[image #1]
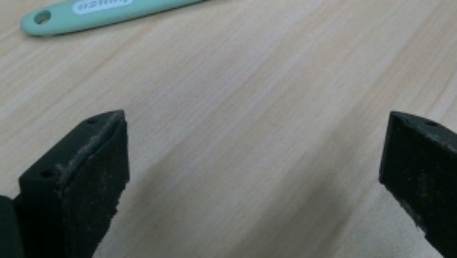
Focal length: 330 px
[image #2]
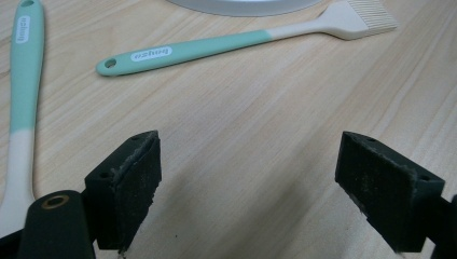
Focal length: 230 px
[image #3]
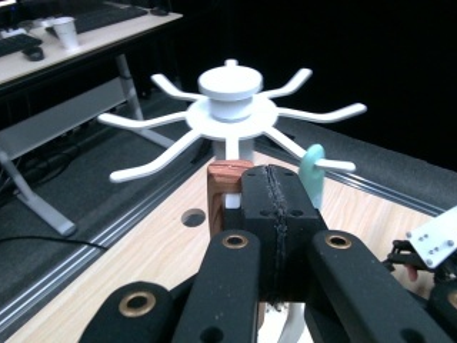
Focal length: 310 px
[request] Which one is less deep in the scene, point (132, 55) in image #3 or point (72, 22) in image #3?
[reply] Of point (72, 22) in image #3 and point (132, 55) in image #3, the one nearer the lens is point (72, 22) in image #3.
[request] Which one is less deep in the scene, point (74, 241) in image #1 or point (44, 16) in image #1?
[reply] Comparing how far point (74, 241) in image #1 and point (44, 16) in image #1 are from the camera, the nearer is point (74, 241) in image #1.
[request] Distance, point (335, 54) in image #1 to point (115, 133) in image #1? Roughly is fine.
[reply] In the real scene, point (335, 54) in image #1 and point (115, 133) in image #1 are separated by 10 cm, point to point.
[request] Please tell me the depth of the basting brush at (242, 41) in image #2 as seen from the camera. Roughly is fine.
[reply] By my estimate, the basting brush at (242, 41) in image #2 is 15 cm from the camera.
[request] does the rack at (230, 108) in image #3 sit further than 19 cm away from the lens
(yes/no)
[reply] No.
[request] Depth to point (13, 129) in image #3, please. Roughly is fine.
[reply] Point (13, 129) in image #3 appears at a camera distance of 150 cm.
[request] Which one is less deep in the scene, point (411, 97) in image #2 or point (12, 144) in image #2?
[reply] Of point (12, 144) in image #2 and point (411, 97) in image #2, the one nearer the lens is point (12, 144) in image #2.
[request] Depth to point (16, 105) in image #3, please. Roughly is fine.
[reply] The distance between the lens and point (16, 105) in image #3 is 162 cm.
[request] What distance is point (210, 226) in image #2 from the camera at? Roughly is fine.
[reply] Seen from the camera, point (210, 226) in image #2 lies at a depth of 11 cm.
